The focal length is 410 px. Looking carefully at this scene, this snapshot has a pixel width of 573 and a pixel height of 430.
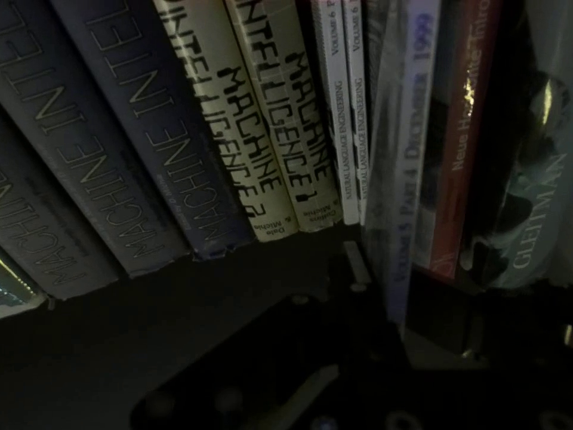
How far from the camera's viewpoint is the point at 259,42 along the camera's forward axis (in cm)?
18.2

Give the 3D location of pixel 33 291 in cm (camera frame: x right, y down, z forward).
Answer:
(-14.5, 4.4, 23.7)

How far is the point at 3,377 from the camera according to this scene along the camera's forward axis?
1.091ft

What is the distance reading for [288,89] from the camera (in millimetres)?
197

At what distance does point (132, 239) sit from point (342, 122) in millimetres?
133

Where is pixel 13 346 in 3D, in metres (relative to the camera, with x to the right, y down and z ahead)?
(-0.234, 0.113, 0.356)

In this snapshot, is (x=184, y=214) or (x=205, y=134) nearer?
(x=205, y=134)

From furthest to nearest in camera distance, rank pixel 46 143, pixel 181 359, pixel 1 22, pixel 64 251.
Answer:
1. pixel 181 359
2. pixel 64 251
3. pixel 46 143
4. pixel 1 22

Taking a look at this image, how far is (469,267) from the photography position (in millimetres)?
223

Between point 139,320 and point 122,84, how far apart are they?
235 mm

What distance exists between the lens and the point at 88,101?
0.610 feet

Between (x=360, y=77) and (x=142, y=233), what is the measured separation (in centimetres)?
14.3

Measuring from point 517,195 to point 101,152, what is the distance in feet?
0.64

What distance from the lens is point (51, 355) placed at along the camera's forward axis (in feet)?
1.12

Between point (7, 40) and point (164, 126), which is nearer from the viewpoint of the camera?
point (7, 40)

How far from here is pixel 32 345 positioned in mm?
354

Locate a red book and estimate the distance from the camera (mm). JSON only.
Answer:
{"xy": [459, 161], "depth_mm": 183}

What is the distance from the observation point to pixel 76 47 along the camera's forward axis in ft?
0.57
